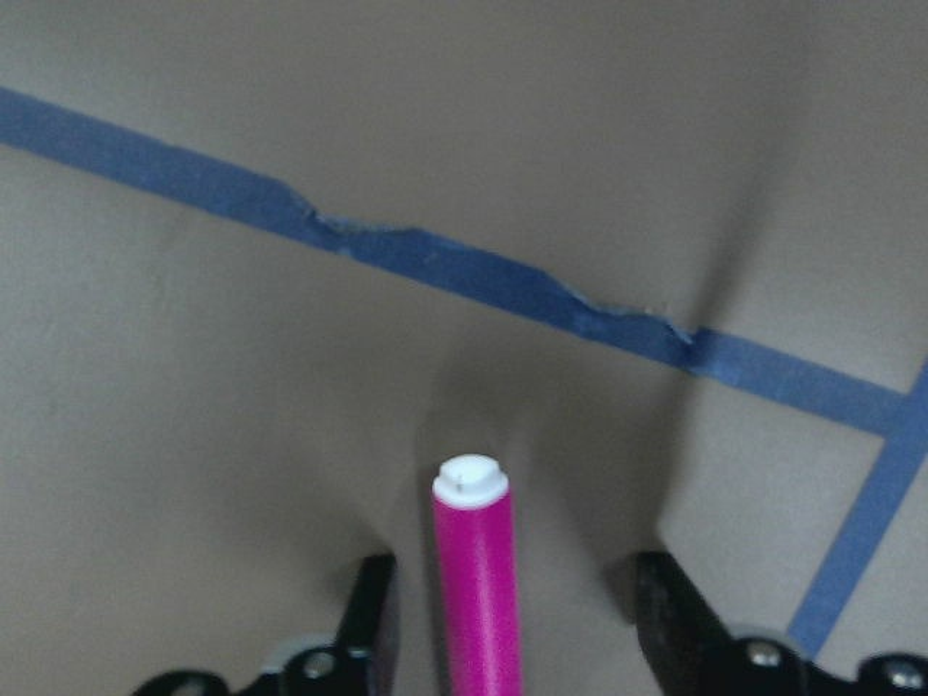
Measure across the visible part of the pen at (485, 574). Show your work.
Actual size ≈ 1.5 cm
Edges: (439, 578), (515, 573)
Size in the image = √((515 - 439)² + (578 - 573)²) = 76 px
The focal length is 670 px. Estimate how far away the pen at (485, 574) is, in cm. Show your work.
Depth = focal length × actual size / size in the image = 670 × 1.5 / 76 = 13.2 cm
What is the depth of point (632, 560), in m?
0.15
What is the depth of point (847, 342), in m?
0.14
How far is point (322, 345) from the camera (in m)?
0.14
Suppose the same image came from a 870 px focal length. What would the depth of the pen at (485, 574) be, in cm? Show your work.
Depth = focal length × actual size / size in the image = 870 × 1.5 / 76 = 17.2 cm
